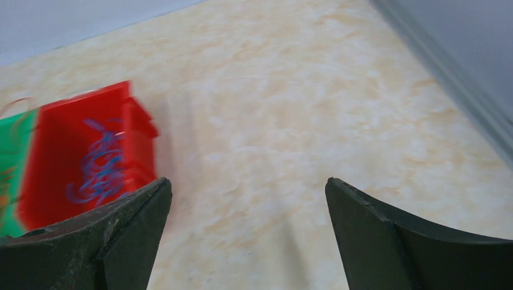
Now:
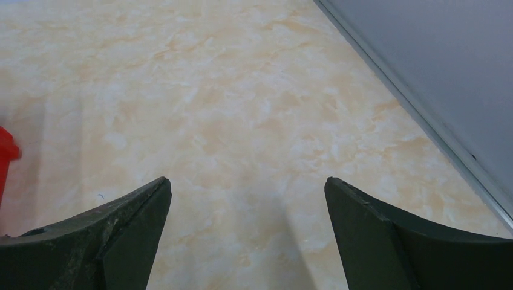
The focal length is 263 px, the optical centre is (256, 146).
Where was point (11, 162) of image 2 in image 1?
[155, 138]
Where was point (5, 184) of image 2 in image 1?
[154, 151]
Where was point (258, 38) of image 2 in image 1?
[312, 33]
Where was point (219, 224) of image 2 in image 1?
[289, 174]
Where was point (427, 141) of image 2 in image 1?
[457, 111]
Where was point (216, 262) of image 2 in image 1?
[289, 197]
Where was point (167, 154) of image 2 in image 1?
[251, 129]
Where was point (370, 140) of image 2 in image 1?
[405, 112]
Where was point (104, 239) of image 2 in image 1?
on the gripper
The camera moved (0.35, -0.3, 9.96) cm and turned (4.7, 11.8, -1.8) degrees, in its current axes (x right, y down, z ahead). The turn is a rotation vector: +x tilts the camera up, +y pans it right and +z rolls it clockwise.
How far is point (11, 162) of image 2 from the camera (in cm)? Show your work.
Same point in image 1: (155, 138)
Lens distortion: small
Corrected for the turn = (155, 138) rotated by (-4.7, -11.8, 1.8) degrees = (86, 156)
Parallax in x = 86 - 11 = 75 px
Pixels from centre = 86 - 256 = -170 px
Depth = (focal length * move right - pixels from centre * move ahead) / parallax = (263 * 0.35 - (-170) * 9.96) / 75 = (92.05 - (-1693.2)) / 75 = 1785.25 / 75 = 23.8 cm
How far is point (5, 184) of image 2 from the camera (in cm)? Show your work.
Same point in image 1: (154, 151)
Lens distortion: small
Corrected for the turn = (154, 151) rotated by (-4.7, -11.8, 1.8) degrees = (84, 170)
Parallax in x = 84 - 5 = 79 px
Pixels from centre = 84 - 256 = -172 px
Depth = (focal length * move right - pixels from centre * move ahead) / parallax = (263 * 0.35 - (-172) * 9.96) / 79 = (92.05 - (-1713.12)) / 79 = 1805.17 / 79 = 22.9 cm
